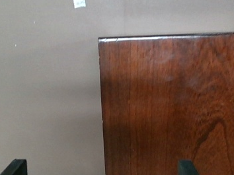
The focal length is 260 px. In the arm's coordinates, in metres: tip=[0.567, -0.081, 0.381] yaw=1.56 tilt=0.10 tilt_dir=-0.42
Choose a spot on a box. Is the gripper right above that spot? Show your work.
Box: pixel (196, 121)
Where the gripper would land: (116, 94)
Gap right in the picture ≈ 0.106 m
Gap up in the picture ≈ -0.040 m
Picture right, in the arm's axes = (cos(yaw), sin(yaw)) = (cos(1.56), sin(1.56)) = (0.011, 1.000)
Picture up, in the arm's axes = (-sin(yaw), cos(yaw)) = (-1.000, 0.011)
Move = gap right · picture right + gap up · picture up = 0.106 · (0.011, 1.000) + (-0.040) · (-1.000, 0.011) = (0.041, 0.106) m
Goal = tip + move = (0.567, -0.081) + (0.041, 0.106) = (0.608, 0.025) m
Length of the move = √(0.041² + 0.106²) = 0.114 m
Lined up (within 0.02 m)? 0.114 ≥ 0.02, so no
